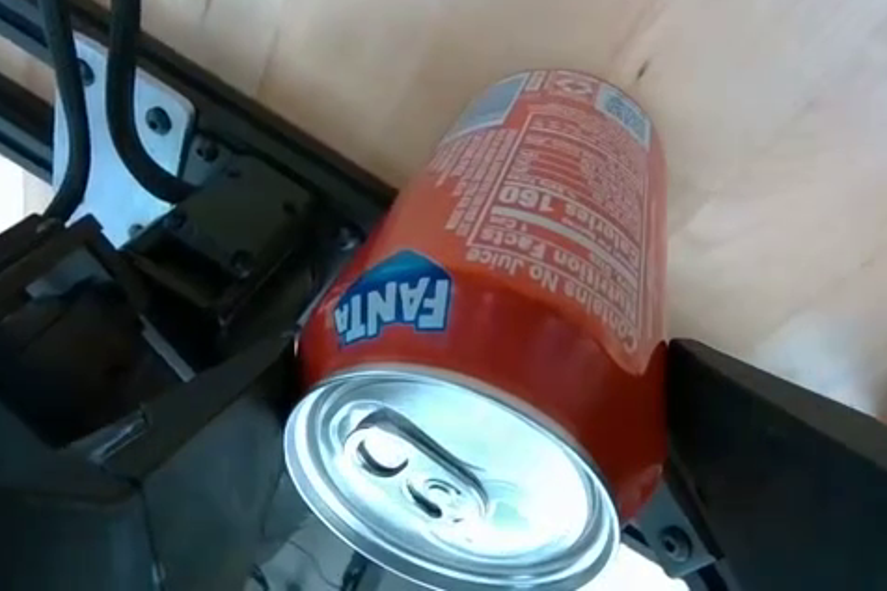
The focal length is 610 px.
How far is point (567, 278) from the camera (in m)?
0.091
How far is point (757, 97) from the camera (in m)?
0.162
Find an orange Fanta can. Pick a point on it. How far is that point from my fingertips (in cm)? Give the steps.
Where the fingertips would meet: at (460, 366), depth ≈ 11.0 cm
Orange Fanta can: at (520, 349), depth ≈ 8.3 cm
Forward = object depth − fingertip depth = 8.3 − 11.0 = -2.7 cm
Right of the fingertips ≈ 0.6 cm
Down from the fingertips ≈ -0.7 cm
Straight-line distance = √(forward² + right² + down²) = √((-2.7)² + 0.6² + (-0.7)²) = 2.9 cm
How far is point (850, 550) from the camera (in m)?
0.063
